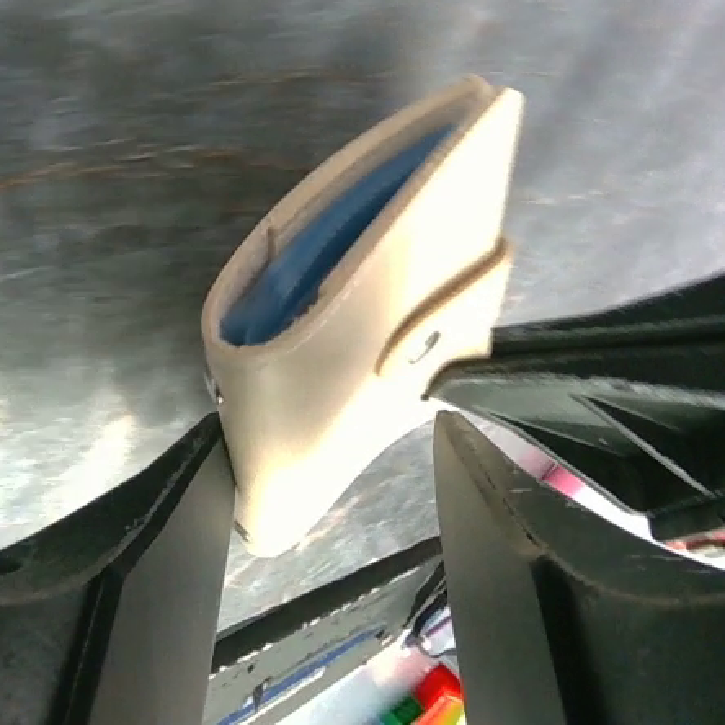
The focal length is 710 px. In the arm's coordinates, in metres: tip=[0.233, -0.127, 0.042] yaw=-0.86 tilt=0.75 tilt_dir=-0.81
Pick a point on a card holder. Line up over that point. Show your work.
Card holder: at (360, 284)
Spot straight below the gripper: (335, 423)
Error right in the image ≈ 0.003 m
Error up in the image ≈ 0.041 m
Image right, in the arm's axes = (cos(yaw), sin(yaw)) = (cos(-0.86), sin(-0.86)) = (0.652, -0.758)
Image up, in the arm's axes = (-sin(yaw), cos(yaw)) = (0.758, 0.652)
Move = error right × image right + error up × image up = 0.003 × (0.652, -0.758) + 0.041 × (0.758, 0.652) = (0.033, 0.024) m
New position = tip + move = (0.233, -0.127) + (0.033, 0.024) = (0.266, -0.103) m
Distance to move = √(0.033² + 0.024²) = 0.041 m
Lined up to begin with (within 0.02 m)? 0.041 ≥ 0.02, so no
